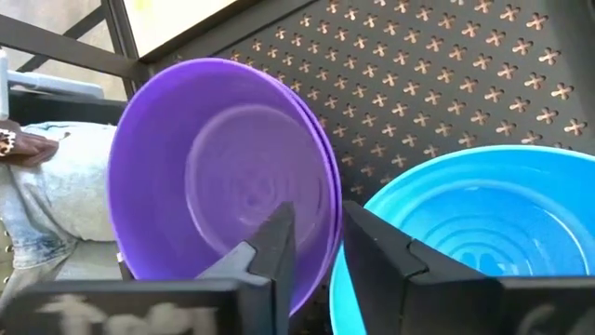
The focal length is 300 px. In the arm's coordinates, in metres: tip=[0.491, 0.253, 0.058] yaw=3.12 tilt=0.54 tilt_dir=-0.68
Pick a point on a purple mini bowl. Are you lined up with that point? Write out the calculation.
Purple mini bowl: pixel (214, 176)
Where the gripper would land: (361, 198)
Offset right in the image ~ -0.084 m
Offset up in the image ~ 0.010 m
Image right, in the arm's axes = (cos(yaw), sin(yaw)) = (cos(3.12), sin(3.12)) = (-1.000, 0.022)
Image up, in the arm's axes = (-sin(yaw), cos(yaw)) = (-0.022, -1.000)
Move = offset right * image right + offset up * image up = -0.084 * (-1.000, 0.022) + 0.010 * (-0.022, -1.000) = (0.084, -0.012) m
Target = tip + move = (0.491, 0.253) + (0.084, -0.012) = (0.575, 0.241) m
Length of the move = sqrt(0.084**2 + (-0.012)**2) = 0.085 m
Lined up (within 0.02 m)? 0.085 >= 0.02, so no
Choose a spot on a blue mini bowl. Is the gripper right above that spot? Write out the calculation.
Blue mini bowl: pixel (494, 232)
Where the gripper would land: (361, 198)
Offset right in the image ~ 0.061 m
Offset up in the image ~ -0.011 m
Image right, in the arm's axes = (cos(yaw), sin(yaw)) = (cos(3.12), sin(3.12)) = (-1.000, 0.022)
Image up, in the arm's axes = (-sin(yaw), cos(yaw)) = (-0.022, -1.000)
Move = offset right * image right + offset up * image up = 0.061 * (-1.000, 0.022) + (-0.011) * (-0.022, -1.000) = (-0.061, 0.012) m
Target = tip + move = (0.491, 0.253) + (-0.061, 0.012) = (0.430, 0.265) m
Length of the move = sqrt((-0.061)**2 + 0.012**2) = 0.062 m
Lined up (within 0.02 m)? 0.062 >= 0.02, so no
